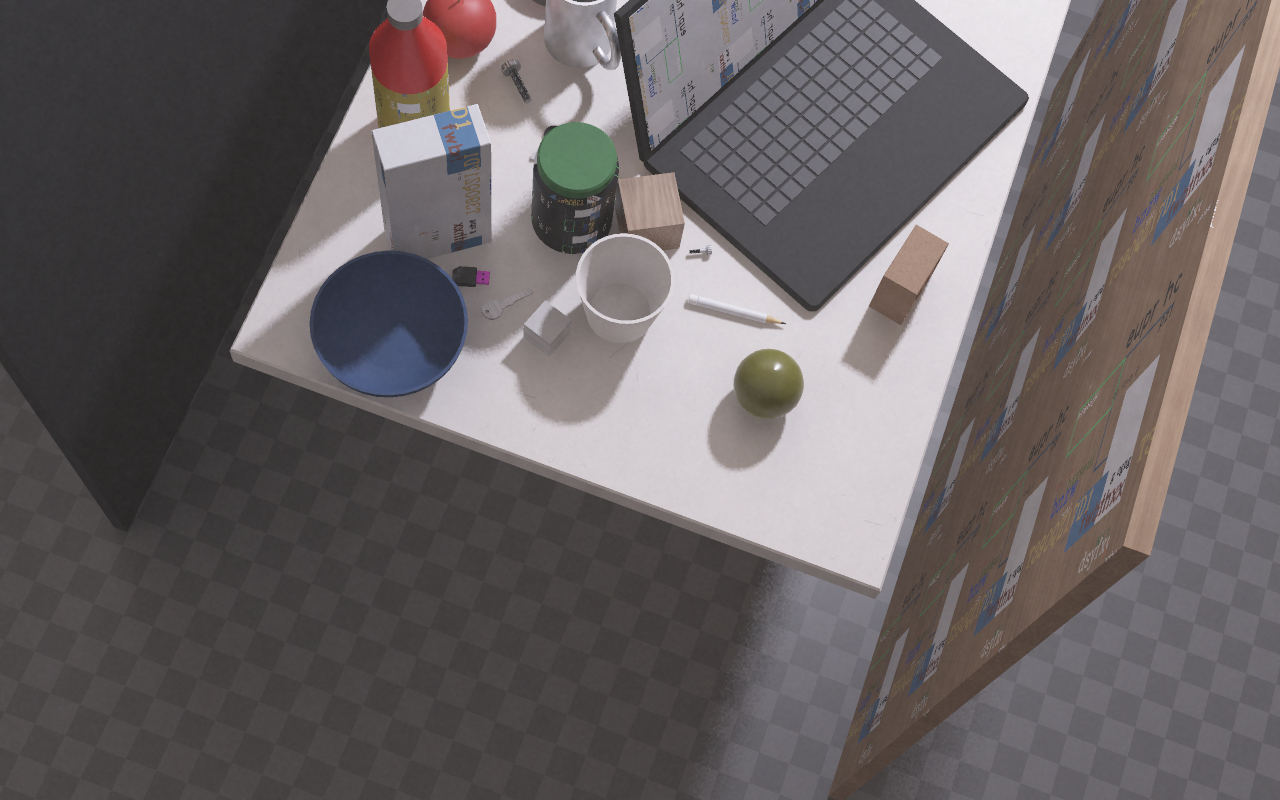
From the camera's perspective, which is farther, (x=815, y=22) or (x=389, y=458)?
(x=389, y=458)

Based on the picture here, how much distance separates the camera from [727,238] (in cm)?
169.6

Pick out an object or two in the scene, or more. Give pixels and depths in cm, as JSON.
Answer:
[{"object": "box", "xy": [908, 274], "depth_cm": 162.6}]

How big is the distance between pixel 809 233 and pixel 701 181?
0.374 feet

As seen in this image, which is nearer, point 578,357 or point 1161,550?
point 578,357

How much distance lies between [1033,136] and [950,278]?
3.853 ft

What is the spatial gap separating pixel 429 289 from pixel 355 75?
1200mm

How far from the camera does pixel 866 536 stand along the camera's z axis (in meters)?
1.61

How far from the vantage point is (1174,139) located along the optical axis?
1652 millimetres

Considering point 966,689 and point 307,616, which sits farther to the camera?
point 307,616

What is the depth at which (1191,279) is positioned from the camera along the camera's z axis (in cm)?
137.2

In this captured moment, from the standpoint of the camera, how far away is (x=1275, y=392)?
267.3 cm

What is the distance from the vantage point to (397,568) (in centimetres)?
247.7

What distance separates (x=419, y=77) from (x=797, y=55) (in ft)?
1.32

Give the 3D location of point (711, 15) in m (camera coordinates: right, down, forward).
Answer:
(0.066, -0.353, 1.648)

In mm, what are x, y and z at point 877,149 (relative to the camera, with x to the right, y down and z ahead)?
(229, -242, 1735)

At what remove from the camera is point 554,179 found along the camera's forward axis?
5.149 feet

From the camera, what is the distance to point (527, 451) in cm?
161.2
